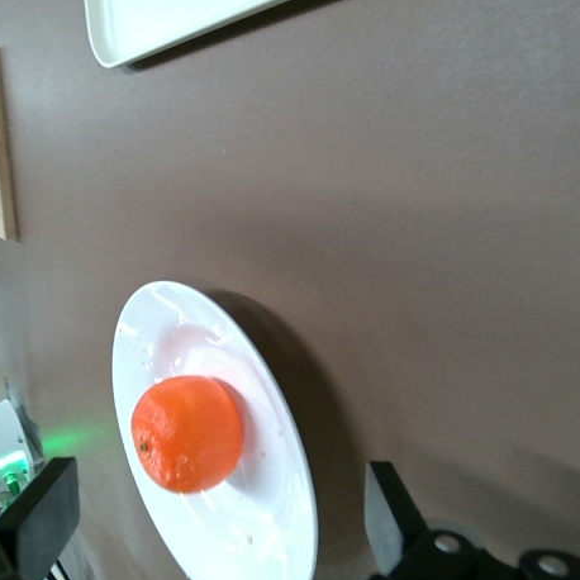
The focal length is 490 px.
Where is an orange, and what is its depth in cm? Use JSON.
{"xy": [186, 421], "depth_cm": 29.0}
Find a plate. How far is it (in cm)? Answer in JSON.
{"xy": [243, 537], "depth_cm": 33.3}
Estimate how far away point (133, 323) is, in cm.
35.6
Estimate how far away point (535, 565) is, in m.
0.097
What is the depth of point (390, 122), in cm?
20.6
